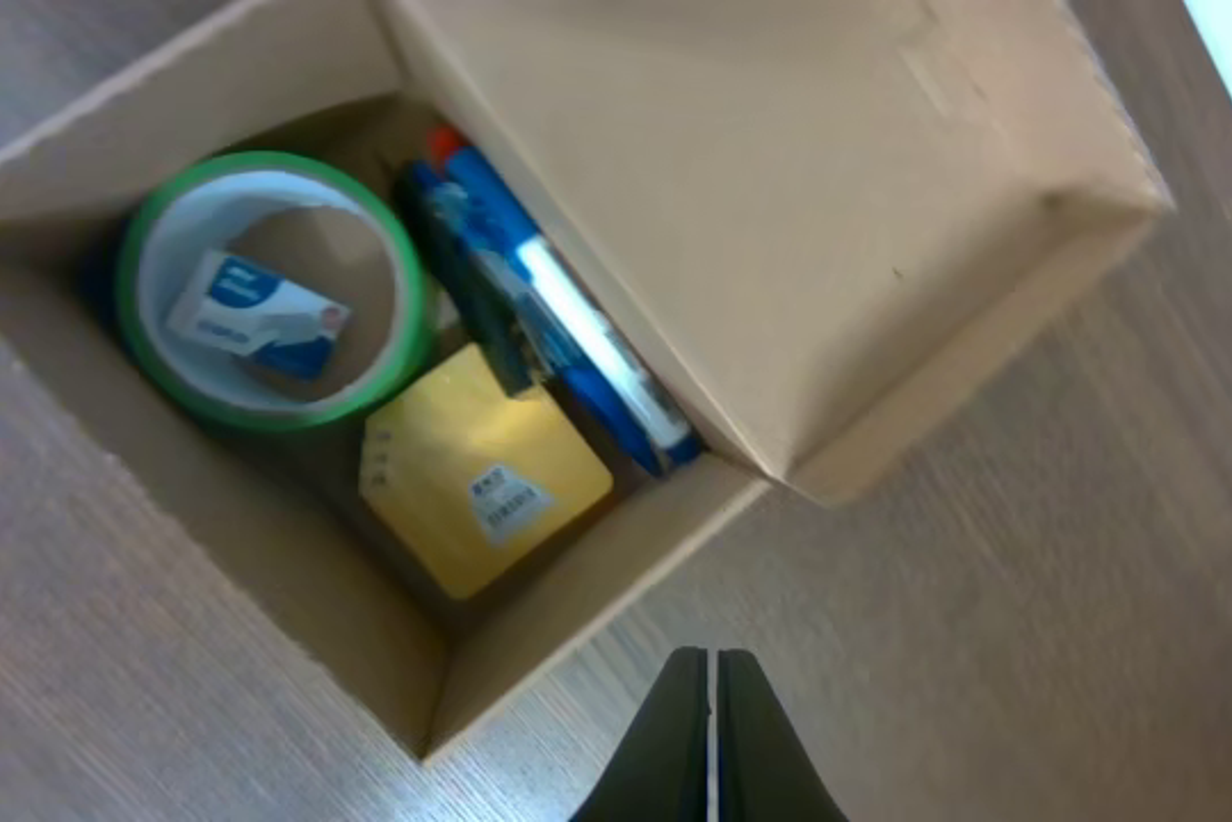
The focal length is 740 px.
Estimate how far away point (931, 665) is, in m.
0.360
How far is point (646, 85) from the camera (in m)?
0.213
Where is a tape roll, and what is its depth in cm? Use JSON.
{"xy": [233, 190], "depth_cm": 24.1}
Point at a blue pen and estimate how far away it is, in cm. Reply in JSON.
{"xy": [512, 231], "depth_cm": 26.6}
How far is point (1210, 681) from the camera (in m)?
0.399
